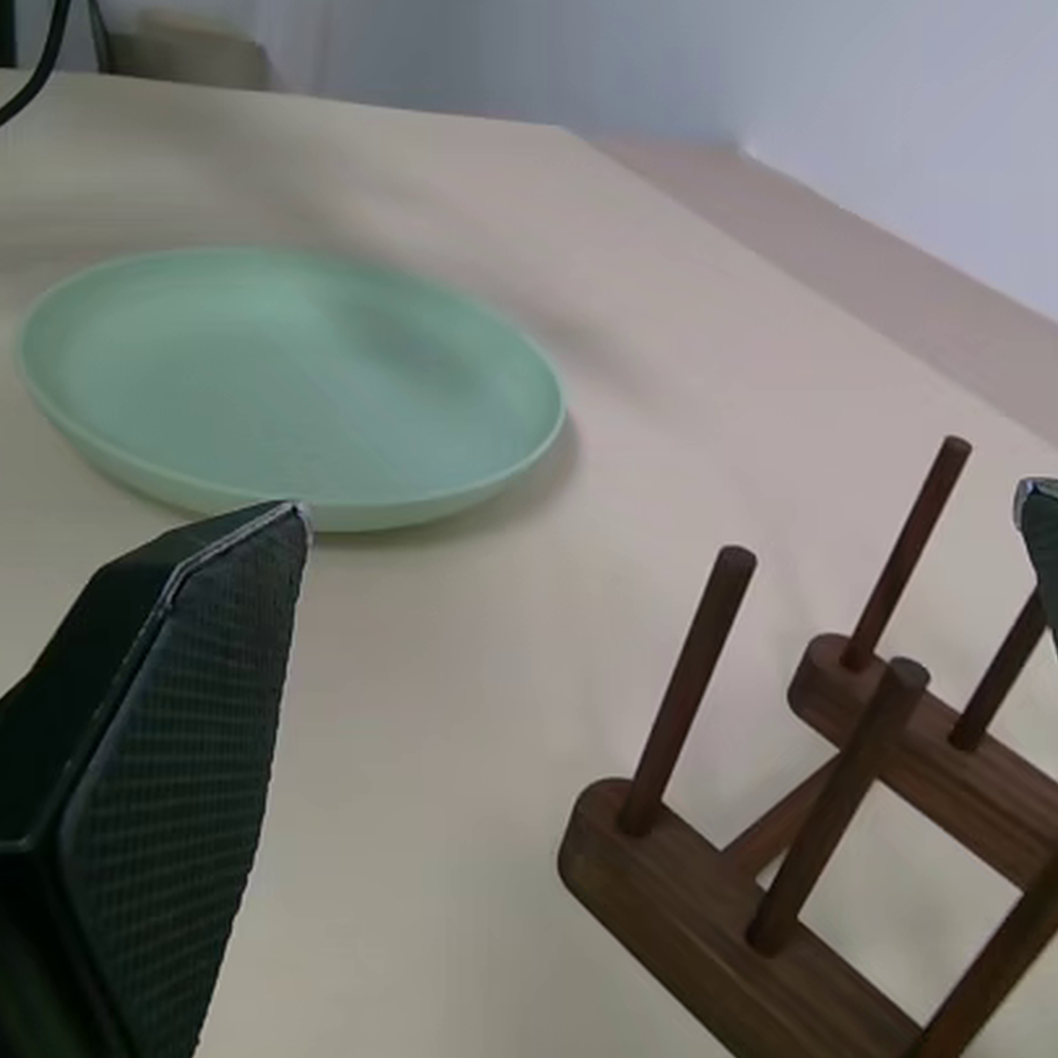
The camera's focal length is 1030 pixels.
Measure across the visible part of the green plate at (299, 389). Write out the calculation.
Actual size ≈ 18.3 cm
Endpoints: (18, 348), (559, 428)
Size in the image = √((559 − 18)² + (428 − 348)²) = 547 px
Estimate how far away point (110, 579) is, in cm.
7.6
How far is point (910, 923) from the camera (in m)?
0.239
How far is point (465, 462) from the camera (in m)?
0.366
